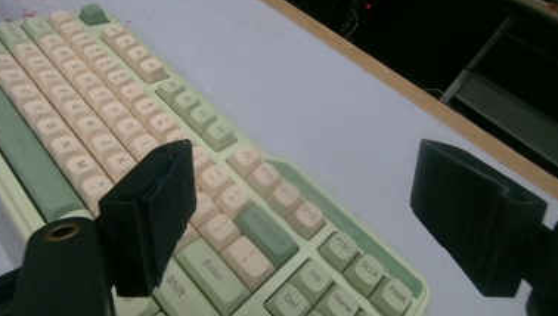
**Question:** is the keyboard at pixel 77,114 further away than 30 cm from cam
Write 1 for yes and 0 for no.
**Answer:** 0

**Question:** For this image, determine the depth of the spot at pixel 384,92. Answer in a sentence.
**Answer:** In camera coordinates, the spot at pixel 384,92 has a depth of 40.9 cm.

**Question:** Is the spot at pixel 352,191 nearer the camera than the spot at pixel 207,210 is? Write 1 for yes and 0 for no.
**Answer:** 0

**Question:** From the camera, how far is the spot at pixel 293,282? Answer in a sentence.
**Answer:** The distance between the lens and the spot at pixel 293,282 is 17.3 cm.

**Question:** Who is nearer to the camera, the spot at pixel 400,36 or the spot at pixel 343,219? Answer in a sentence.
**Answer:** In the depth comparison of the spot at pixel 400,36 and the spot at pixel 343,219, the closer one is the spot at pixel 343,219.

**Question:** Say the depth of the spot at pixel 135,279. Answer in a sentence.
**Answer:** Looking through the camera, the spot at pixel 135,279 is about 6.8 cm away.

**Question:** Taking depth into account, what's the distance between the keyboard at pixel 77,114 and the spot at pixel 343,219? Answer in a sentence.
**Answer:** The keyboard at pixel 77,114 and the spot at pixel 343,219 are 18.6 cm apart.

